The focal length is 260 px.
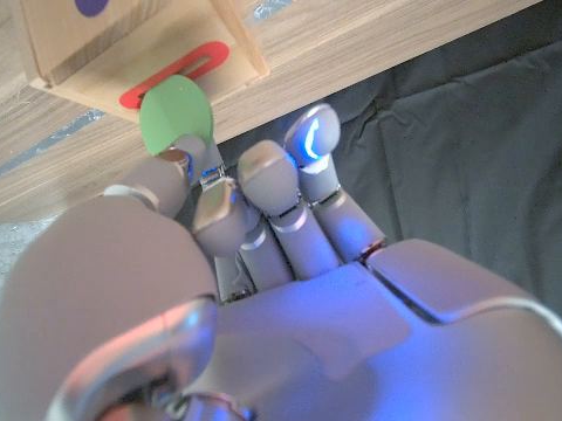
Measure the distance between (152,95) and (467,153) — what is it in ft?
1.724

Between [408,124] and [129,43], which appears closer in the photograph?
[129,43]

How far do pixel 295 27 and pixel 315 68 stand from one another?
0.340 feet

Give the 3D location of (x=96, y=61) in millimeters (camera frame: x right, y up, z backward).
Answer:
(-81, 60, -106)

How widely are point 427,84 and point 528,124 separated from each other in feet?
0.532

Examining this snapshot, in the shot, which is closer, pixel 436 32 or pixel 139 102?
pixel 139 102

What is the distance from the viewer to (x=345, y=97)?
50.1 cm

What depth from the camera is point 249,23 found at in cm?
25.1

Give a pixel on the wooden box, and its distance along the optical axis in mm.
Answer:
(131, 41), 105 mm

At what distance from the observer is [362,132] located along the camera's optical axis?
50.3cm

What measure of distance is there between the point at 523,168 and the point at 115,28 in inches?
23.52

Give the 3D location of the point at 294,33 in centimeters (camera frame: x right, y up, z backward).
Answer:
(1.2, 17.7, -29.2)

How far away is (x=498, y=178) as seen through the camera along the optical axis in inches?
19.18

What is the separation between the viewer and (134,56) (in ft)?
0.370

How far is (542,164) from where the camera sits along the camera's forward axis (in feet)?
1.572

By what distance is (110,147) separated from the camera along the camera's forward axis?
382 mm

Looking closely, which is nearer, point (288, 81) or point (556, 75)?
point (288, 81)

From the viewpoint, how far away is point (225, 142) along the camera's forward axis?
1.750 feet
